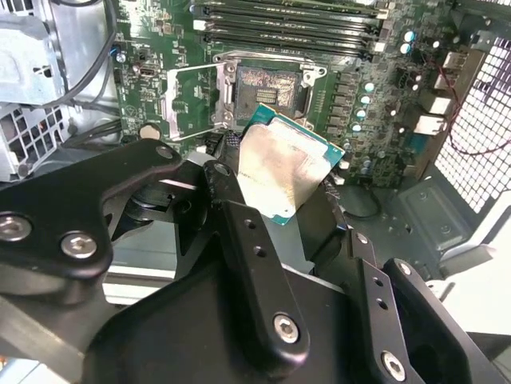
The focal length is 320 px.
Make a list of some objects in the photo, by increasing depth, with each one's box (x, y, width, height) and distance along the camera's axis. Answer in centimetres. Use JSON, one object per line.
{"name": "black cable", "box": [36, 0, 81, 108], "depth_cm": 25.2}
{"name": "thin red wire", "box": [438, 66, 73, 91], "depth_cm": 26.7}
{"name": "green computer motherboard", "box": [114, 0, 342, 187], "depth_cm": 29.0}
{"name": "black cable", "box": [343, 186, 39, 35], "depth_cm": 32.4}

